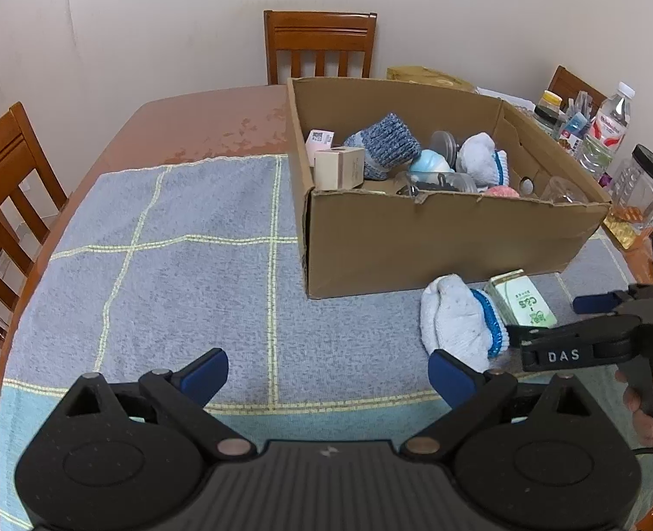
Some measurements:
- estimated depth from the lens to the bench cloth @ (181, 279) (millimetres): 256
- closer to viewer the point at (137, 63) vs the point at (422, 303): point at (422, 303)
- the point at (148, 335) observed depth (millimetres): 219
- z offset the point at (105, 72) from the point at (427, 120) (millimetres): 487
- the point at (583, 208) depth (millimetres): 203
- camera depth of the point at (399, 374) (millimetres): 217
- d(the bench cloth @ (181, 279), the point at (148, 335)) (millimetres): 58
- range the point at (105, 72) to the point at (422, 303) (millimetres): 1363
